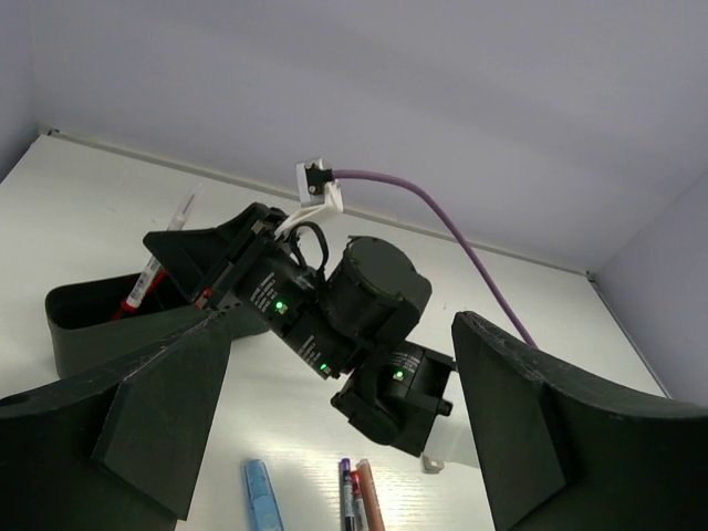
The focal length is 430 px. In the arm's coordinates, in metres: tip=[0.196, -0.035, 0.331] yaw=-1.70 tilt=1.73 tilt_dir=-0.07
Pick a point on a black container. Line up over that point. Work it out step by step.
Black container: pixel (86, 340)
Spot straight below the gripper: below the picture
Offset right in the picture ≈ -0.144 m
Offset up in the picture ≈ 0.138 m
Picture right, in the arm's axes = (cos(yaw), sin(yaw)) = (cos(-1.70), sin(-1.70)) = (-0.129, -0.992)
Picture up, in the arm's axes = (-sin(yaw), cos(yaw)) = (0.992, -0.129)
Move = offset right × picture right + offset up × picture up = -0.144 × (-0.129, -0.992) + 0.138 × (0.992, -0.129) = (0.155, 0.125) m
New position = tip + move = (0.196, -0.035) + (0.155, 0.125) = (0.351, 0.090) m
Length of the move = √(0.155² + 0.125²) = 0.199 m
Lined up to begin with (within 0.02 m)? 0.199 ≥ 0.02, so no
